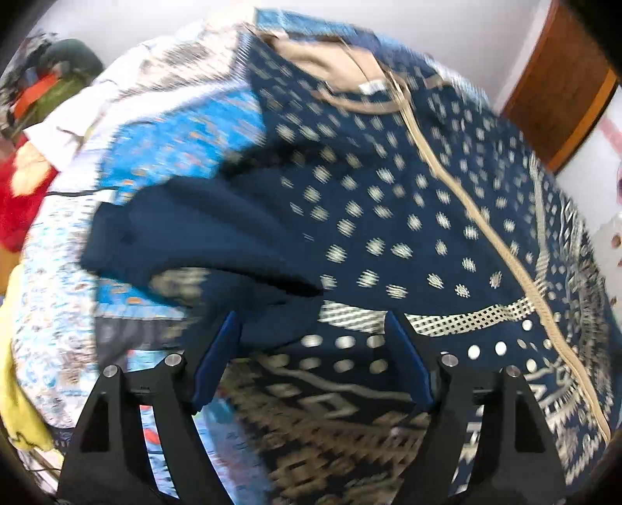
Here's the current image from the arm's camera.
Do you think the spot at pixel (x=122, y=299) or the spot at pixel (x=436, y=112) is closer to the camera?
The spot at pixel (x=122, y=299).

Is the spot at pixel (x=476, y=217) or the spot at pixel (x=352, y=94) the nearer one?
The spot at pixel (x=476, y=217).

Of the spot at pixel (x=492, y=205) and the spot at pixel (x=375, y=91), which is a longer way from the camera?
The spot at pixel (x=375, y=91).

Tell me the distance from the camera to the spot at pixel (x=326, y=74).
23 cm.

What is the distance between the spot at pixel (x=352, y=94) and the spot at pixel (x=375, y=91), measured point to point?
3 cm.

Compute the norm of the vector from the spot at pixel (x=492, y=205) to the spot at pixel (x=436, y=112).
12 cm.

